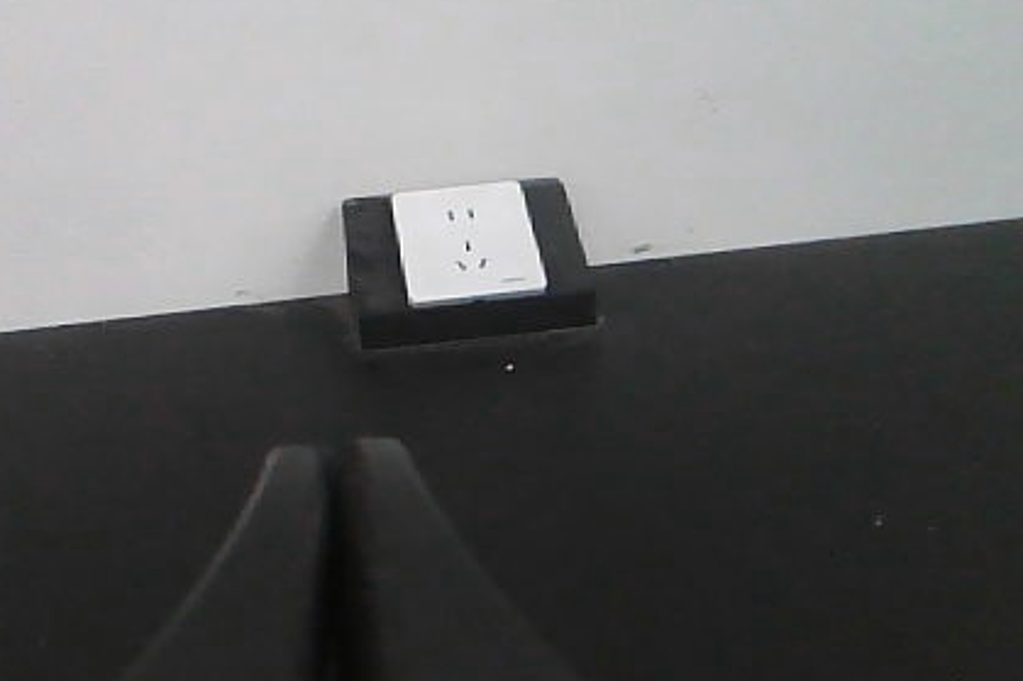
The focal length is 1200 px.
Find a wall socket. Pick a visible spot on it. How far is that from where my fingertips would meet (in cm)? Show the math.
Where the fingertips would meet: pixel (337, 518), depth ≈ 12.0 cm
Wall socket: pixel (467, 237), depth ≈ 76.2 cm
Ahead = object depth − fingertip depth = 76.2 − 12.0 = 64.2 cm
Right of the fingertips ≈ 8.4 cm
Down from the fingertips ≈ -1.8 cm
Total distance = √(ahead² + right² + down²) = √(64.2² + 8.4² + (-1.8)²) = 64.8 cm
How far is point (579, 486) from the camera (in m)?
0.584
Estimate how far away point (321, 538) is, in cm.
9.7
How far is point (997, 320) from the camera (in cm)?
70.8
